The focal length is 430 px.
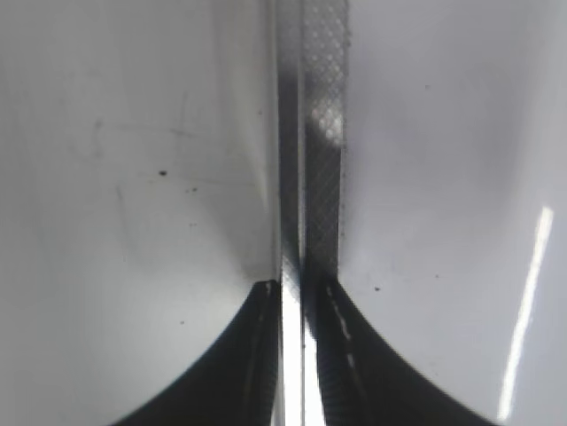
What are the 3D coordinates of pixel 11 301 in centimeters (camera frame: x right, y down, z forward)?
(-7.7, 2.9, 12.4)

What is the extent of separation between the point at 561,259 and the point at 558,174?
0.027m

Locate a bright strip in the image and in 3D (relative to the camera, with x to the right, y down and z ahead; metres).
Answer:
(292, 177), at (0.002, -0.005, 0.110)

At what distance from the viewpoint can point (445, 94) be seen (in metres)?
0.107

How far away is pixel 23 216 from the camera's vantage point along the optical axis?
11.5 centimetres

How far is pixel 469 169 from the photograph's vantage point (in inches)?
4.54

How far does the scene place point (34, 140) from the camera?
0.355 ft

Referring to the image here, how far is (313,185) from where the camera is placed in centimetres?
11.1

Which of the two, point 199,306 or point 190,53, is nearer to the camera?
point 190,53

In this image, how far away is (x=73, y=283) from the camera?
0.123m

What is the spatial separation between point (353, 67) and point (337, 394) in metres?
0.071

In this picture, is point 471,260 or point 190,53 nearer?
point 190,53

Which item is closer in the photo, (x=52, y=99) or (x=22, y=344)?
(x=52, y=99)

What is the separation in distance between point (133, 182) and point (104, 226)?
0.051ft

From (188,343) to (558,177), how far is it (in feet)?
0.378

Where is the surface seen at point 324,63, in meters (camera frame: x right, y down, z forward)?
(0.010, -0.031, 0.101)

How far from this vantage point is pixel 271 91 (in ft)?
0.348

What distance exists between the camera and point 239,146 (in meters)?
0.112
